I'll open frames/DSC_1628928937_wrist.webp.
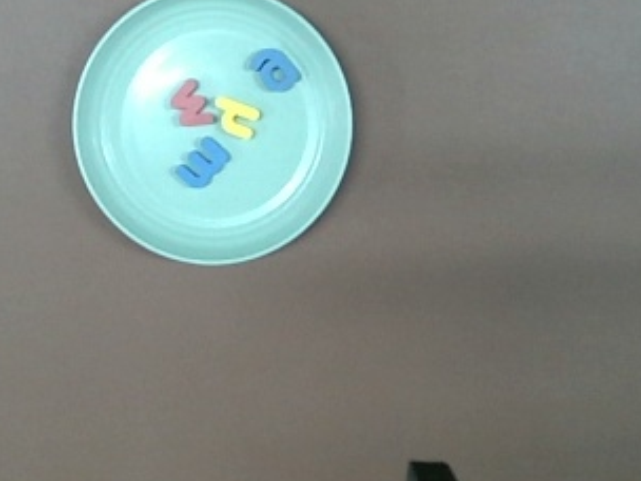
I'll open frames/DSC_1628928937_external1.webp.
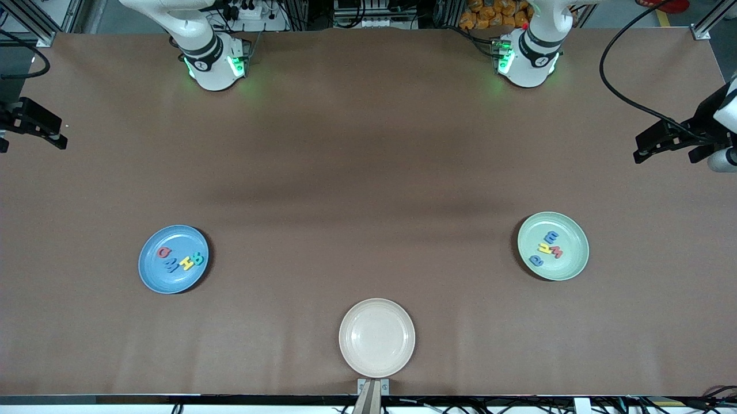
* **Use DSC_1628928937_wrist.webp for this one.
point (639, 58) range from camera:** 62.4 centimeters
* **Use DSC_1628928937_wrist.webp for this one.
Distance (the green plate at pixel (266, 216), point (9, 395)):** 24.7 centimeters
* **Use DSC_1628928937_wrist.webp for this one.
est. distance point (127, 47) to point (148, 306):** 19.6 centimeters
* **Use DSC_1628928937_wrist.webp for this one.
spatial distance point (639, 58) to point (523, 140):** 10.3 centimeters
